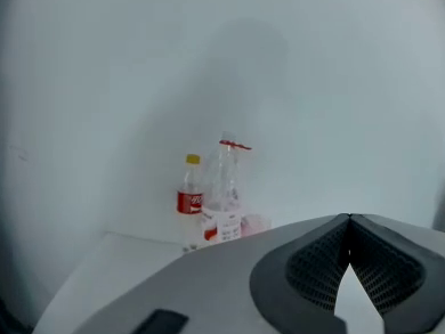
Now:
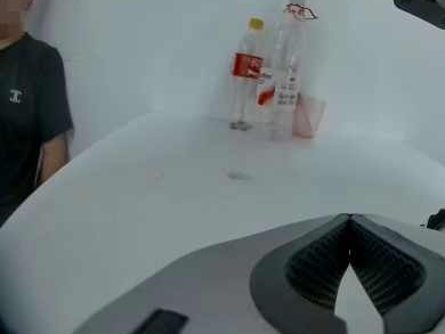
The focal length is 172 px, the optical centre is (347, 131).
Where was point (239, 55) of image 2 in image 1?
[180, 194]
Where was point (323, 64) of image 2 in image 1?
[264, 184]
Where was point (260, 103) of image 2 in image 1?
[206, 238]
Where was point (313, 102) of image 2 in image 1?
[258, 220]
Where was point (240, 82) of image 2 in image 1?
[184, 217]
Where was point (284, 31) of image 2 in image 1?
[221, 160]
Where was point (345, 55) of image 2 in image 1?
[284, 171]
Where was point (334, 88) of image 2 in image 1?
[279, 203]
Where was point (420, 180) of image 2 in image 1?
hidden
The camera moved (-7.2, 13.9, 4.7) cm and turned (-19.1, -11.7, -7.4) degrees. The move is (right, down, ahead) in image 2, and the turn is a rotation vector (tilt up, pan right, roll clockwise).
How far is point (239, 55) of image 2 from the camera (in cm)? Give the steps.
Match in image 1: (180, 194)
Lens distortion: too large to triangulate
Depth ≈ 30.5 cm
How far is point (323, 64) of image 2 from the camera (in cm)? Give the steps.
Match in image 1: (264, 184)
Lens distortion: too large to triangulate
Depth ≈ 42.3 cm
